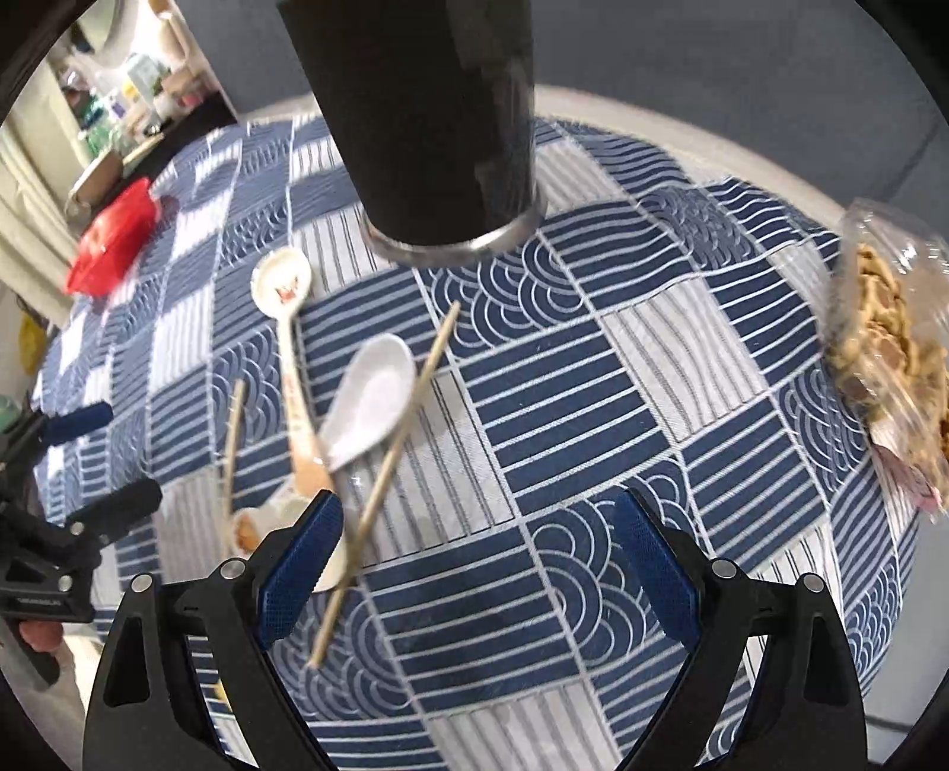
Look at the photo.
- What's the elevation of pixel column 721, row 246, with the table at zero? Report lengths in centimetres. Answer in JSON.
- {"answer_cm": 0.0}
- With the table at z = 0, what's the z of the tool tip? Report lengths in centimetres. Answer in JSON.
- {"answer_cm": 1.8}
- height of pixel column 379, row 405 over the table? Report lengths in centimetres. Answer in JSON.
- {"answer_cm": 2.1}
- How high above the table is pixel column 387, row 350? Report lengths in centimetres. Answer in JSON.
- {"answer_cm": 3.0}
